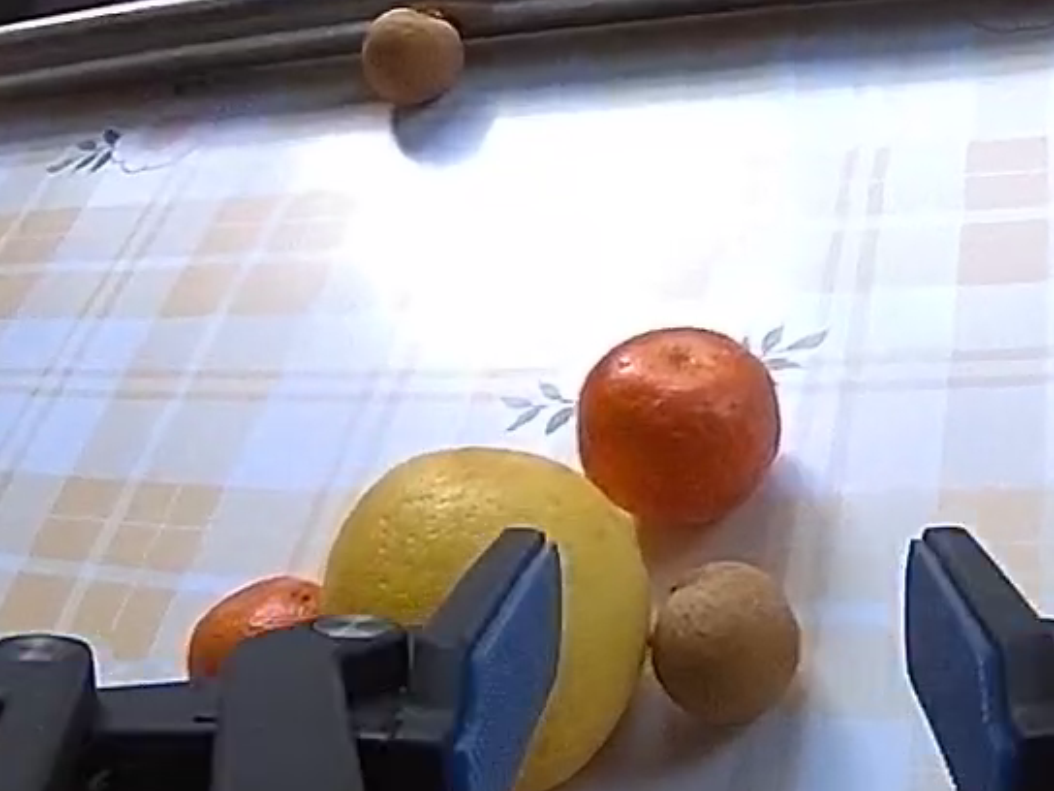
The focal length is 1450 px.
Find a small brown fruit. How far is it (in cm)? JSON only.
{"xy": [725, 642], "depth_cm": 22.6}
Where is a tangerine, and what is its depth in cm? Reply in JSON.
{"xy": [681, 423], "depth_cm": 25.6}
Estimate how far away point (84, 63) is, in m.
0.46
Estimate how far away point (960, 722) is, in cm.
10.7
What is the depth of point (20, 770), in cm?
7.2
